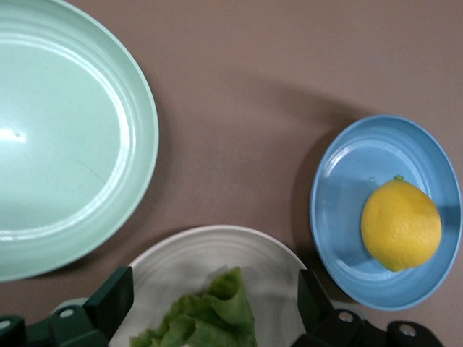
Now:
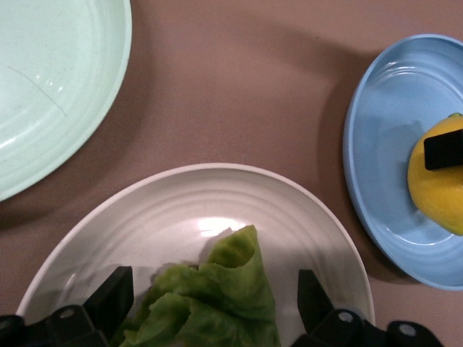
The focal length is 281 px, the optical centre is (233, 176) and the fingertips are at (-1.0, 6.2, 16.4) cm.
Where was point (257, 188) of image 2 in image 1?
[244, 238]
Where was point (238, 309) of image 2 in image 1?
[228, 325]
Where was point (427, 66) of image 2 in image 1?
[384, 134]
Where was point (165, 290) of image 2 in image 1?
[178, 311]
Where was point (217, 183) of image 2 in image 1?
[215, 235]
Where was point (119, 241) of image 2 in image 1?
[147, 277]
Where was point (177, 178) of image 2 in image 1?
[188, 236]
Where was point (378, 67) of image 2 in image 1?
[341, 141]
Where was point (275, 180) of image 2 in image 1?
[256, 235]
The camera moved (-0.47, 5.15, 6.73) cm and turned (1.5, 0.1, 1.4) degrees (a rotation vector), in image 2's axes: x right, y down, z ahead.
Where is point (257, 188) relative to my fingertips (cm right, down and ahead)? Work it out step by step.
Same point in image 1: (244, 238)
Lens distortion: small
Corrected for the turn = (244, 238) rotated by (-1.5, -0.1, -1.4) degrees = (245, 245)
Shift in y = 245 - 188 = 57 px
Pixels from centre = 245 - 176 = 69 px
Depth = (focal length * move down - pixels from centre * move ahead) / shift = (281 * 5.15 - 69 * 6.73) / 57 = (1447.15 - 464.37) / 57 = 982.78 / 57 = 17.2 cm
Right of the camera = (x - centre x) * depth / focal length = (257 - 233) * 17.2 / 281 = 1.5 cm
Down from the camera = (y - centre y) * depth / focal length = (188 - 176) * 17.2 / 281 = 0.7 cm
From the fingertips = (right, down, depth) - fingertips = (1.5, 0.7, 17.2) - (-1.0, 6.2, 16.4) = (2.5, -5.5, 0.8) cm
Would closing now pinch that exact spot? no
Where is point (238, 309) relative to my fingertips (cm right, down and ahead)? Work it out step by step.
Same point in image 1: (228, 325)
Lens distortion: small
Corrected for the turn = (228, 325) rotated by (-1.5, -0.1, -1.4) degrees = (231, 335)
Shift in y = 335 - 309 = 26 px
Pixels from centre = 335 - 176 = 159 px
Depth = (focal length * move down - pixels from centre * move ahead) / shift = (281 * 5.15 - 159 * 6.73) / 26 = (1447.15 - 1070.07) / 26 = 377.08 / 26 = 14.5 cm
Right of the camera = (x - centre x) * depth / focal length = (238 - 233) * 14.5 / 281 = 0.3 cm
Down from the camera = (y - centre y) * depth / focal length = (309 - 176) * 14.5 / 281 = 6.9 cm
From the fingertips = (right, down, depth) - fingertips = (0.3, 6.9, 14.5) - (-1.0, 6.2, 16.4) = (1.3, 0.7, -1.9) cm
Would closing now pinch that exact spot? yes
